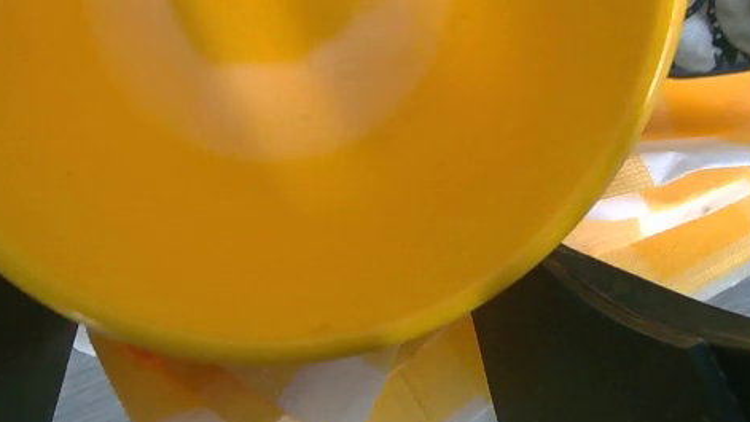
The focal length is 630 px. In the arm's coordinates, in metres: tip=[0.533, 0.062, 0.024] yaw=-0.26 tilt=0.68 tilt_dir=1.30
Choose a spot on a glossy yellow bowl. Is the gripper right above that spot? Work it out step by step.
Glossy yellow bowl: at (253, 31)
Spot straight below the gripper: (274, 214)
Offset right in the image: about -0.004 m
Offset up in the image: about 0.043 m
Image right, in the arm's axes = (cos(yaw), sin(yaw)) = (cos(-0.26), sin(-0.26)) = (0.966, -0.257)
Image up, in the arm's axes = (-sin(yaw), cos(yaw)) = (0.257, 0.966)
Move = offset right * image right + offset up * image up = -0.004 * (0.966, -0.257) + 0.043 * (0.257, 0.966) = (0.007, 0.043) m
Target = tip + move = (0.533, 0.062) + (0.007, 0.043) = (0.540, 0.105) m
Length of the move = sqrt(0.007^2 + 0.043^2) = 0.044 m
Lined up (within 0.02 m)? 0.044 >= 0.02, so no
